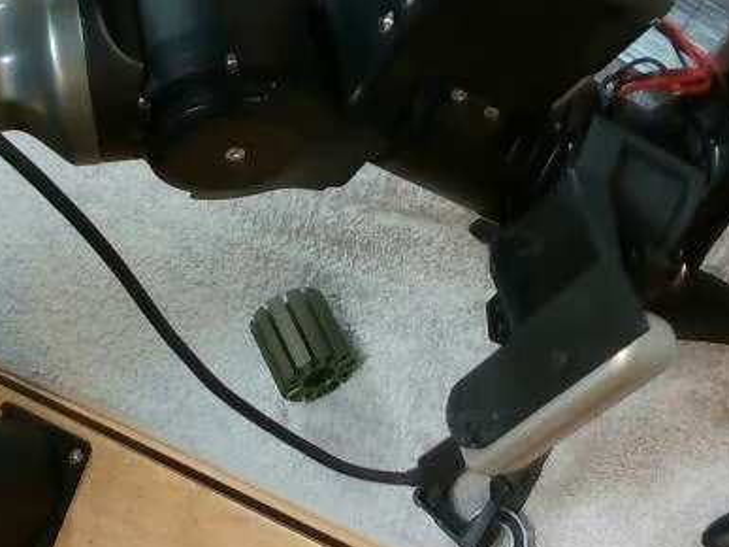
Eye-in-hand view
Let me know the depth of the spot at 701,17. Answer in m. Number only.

0.483

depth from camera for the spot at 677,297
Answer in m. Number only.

0.406

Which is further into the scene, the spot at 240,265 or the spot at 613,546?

spot at 240,265

